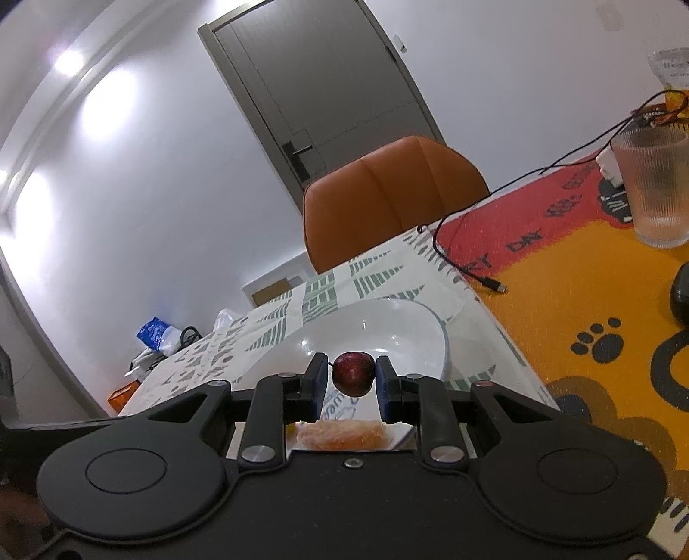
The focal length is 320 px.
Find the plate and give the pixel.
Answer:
[413, 340]

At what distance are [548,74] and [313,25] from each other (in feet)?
4.446

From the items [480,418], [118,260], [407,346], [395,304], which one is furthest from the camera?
[118,260]

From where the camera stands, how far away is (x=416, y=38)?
1091mm

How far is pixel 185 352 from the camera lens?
60.6cm

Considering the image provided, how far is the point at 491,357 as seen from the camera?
8.01 inches

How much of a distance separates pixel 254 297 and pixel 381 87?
136.9 cm

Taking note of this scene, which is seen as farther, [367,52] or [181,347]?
[181,347]

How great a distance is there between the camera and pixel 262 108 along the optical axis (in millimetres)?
1475

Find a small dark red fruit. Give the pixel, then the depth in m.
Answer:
[353,372], 0.124 m

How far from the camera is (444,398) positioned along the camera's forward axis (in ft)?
0.272

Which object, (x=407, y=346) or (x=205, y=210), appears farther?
(x=205, y=210)

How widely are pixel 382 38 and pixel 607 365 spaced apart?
5.994 feet

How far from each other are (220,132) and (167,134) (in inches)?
13.76

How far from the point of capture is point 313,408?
9.3 cm

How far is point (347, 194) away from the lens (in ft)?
2.566

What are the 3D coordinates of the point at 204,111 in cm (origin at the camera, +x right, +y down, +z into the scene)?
(-82.5, -95.3, 145.0)

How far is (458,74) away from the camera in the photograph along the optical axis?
100.0 centimetres

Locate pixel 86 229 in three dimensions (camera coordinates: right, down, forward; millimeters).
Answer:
(-1831, -374, 1608)
